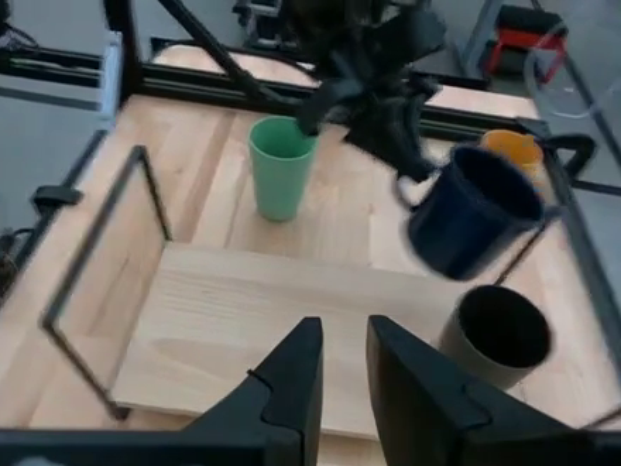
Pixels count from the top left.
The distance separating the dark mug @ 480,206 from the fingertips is 28.8 cm.
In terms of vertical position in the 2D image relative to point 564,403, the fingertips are further up.
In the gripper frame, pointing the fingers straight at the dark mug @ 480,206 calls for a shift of 13.2 cm right and 3.4 cm down.
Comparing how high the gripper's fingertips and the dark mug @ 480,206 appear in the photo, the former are lower.
